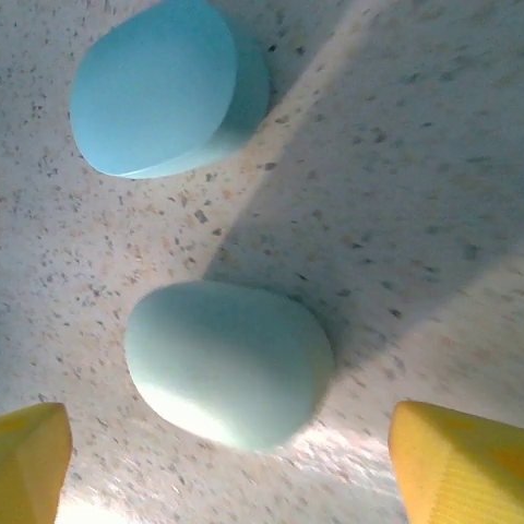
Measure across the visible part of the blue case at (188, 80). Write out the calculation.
True span ≈ 5.9 cm
Endpoints: (76, 144), (254, 43)
Span in pixels = √((254 − 76)² + (144 − 43)²) = 205 px
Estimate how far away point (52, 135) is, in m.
0.171
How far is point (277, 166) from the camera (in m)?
0.121
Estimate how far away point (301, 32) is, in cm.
11.3
